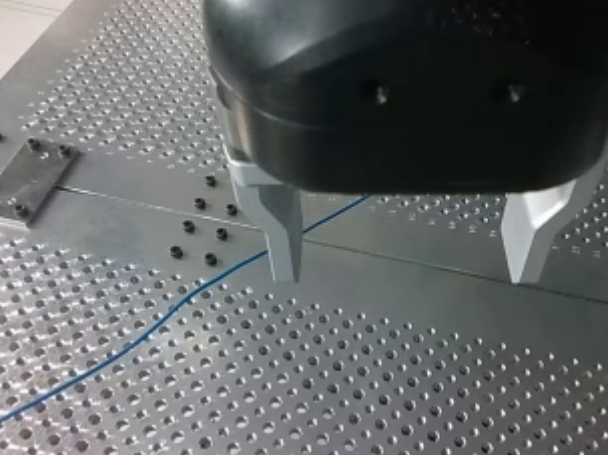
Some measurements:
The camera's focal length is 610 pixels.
nearer the camera? pixel (121, 51) or pixel (41, 133)
pixel (41, 133)
Could you estimate how far pixel (514, 355) is from the camera in cm?
48.8cm
How far into the scene is pixel (73, 407), counting from the camera in cm?
44.9cm
How much distance separates the camera from pixel (19, 179) in cm?
58.2cm
Could you work out the distance between pixel (121, 51) and pixel (73, 407) in cm?
43.2cm
How far from the camera would you say pixel (25, 183) is in cm?
57.9cm
Work out how far pixel (514, 355) is from pixel (41, 133). In cm, please.
49.4cm
